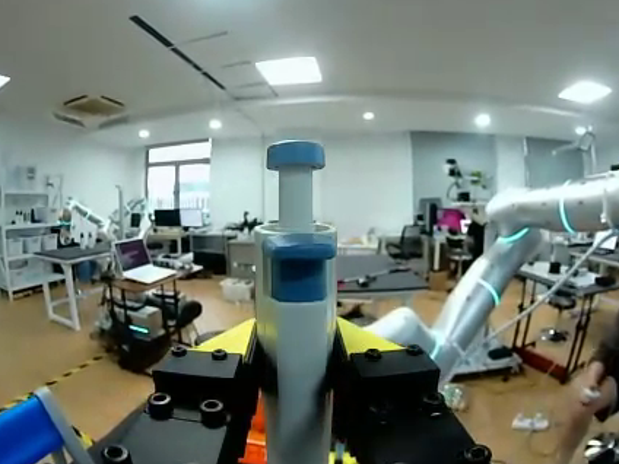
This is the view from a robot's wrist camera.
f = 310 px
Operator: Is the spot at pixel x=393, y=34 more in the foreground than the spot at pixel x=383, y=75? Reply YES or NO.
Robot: YES.
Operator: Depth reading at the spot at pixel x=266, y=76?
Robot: 297 centimetres.
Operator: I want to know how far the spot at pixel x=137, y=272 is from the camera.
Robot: 196 centimetres.
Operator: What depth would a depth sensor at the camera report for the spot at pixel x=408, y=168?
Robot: 510 centimetres.
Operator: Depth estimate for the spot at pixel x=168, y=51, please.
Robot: 224 centimetres.
